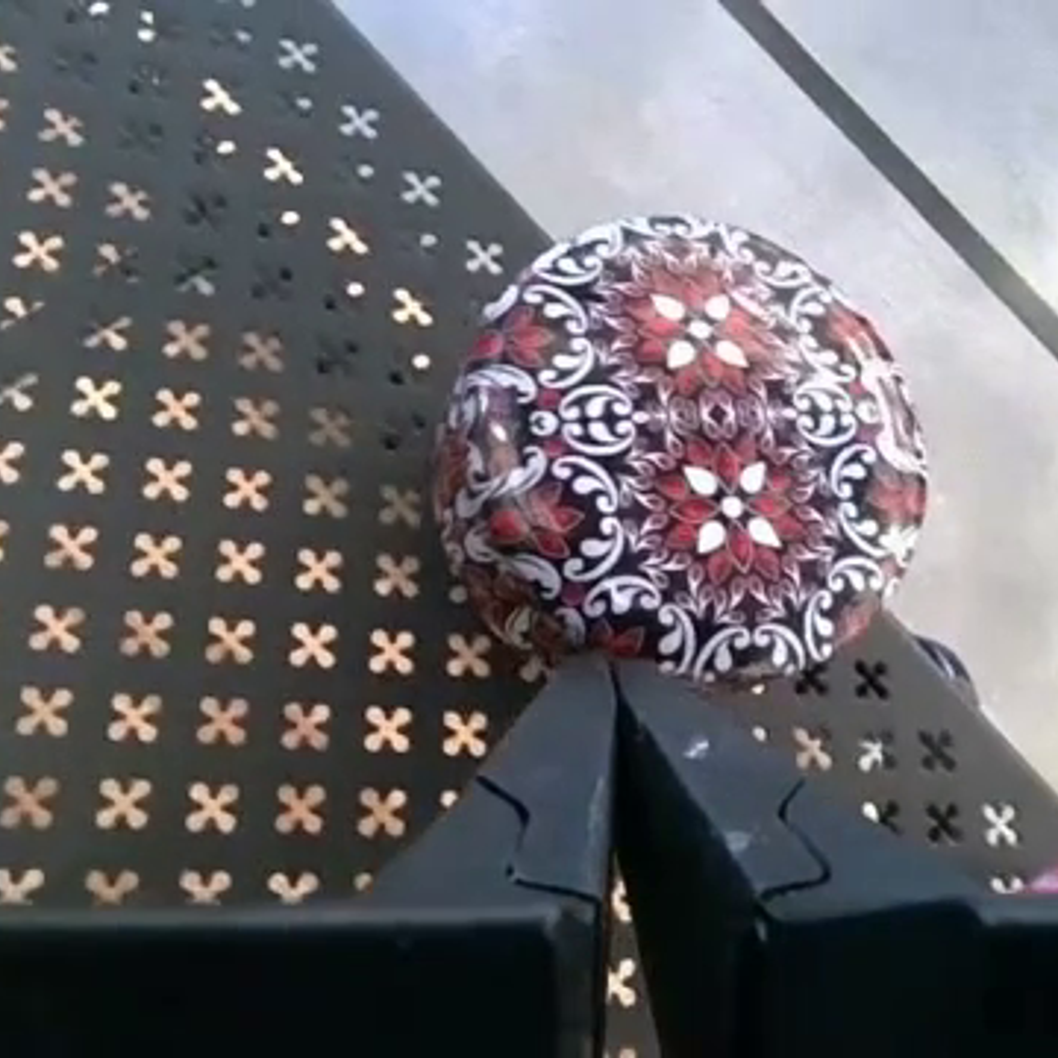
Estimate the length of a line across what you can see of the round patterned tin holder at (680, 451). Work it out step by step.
Real span: about 6.1 cm
Edge pixels: (446, 410), (923, 484)
Span in the image = sqrt((923 - 446)^2 + (484 - 410)^2) = 483 px
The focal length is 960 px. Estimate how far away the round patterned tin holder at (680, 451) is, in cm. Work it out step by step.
Depth = focal length * real span / span in the image = 960 * 6.1 / 483 = 12.1 cm
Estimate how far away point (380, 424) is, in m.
0.145
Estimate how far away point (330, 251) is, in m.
0.151
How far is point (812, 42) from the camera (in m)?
1.660
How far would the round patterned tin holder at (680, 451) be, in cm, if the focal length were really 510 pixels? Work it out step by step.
Depth = focal length * real span / span in the image = 510 * 6.1 / 483 = 6.4 cm
